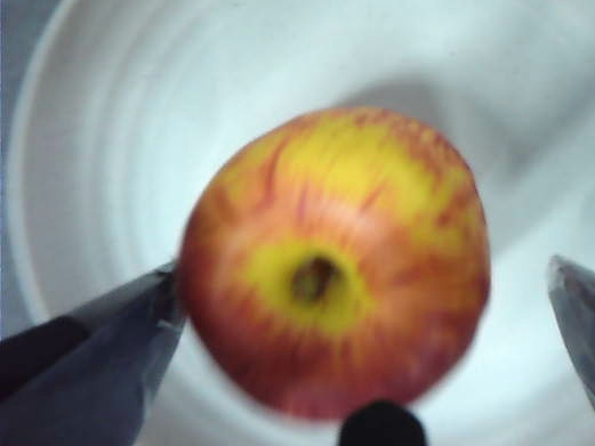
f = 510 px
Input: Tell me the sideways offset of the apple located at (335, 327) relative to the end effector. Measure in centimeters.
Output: 0.7 to the left
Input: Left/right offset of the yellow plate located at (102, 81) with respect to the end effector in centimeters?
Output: 7.4 to the left
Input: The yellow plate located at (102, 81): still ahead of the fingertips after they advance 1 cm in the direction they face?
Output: yes
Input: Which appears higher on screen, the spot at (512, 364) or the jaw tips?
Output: the jaw tips
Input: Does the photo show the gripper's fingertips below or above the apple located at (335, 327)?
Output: above
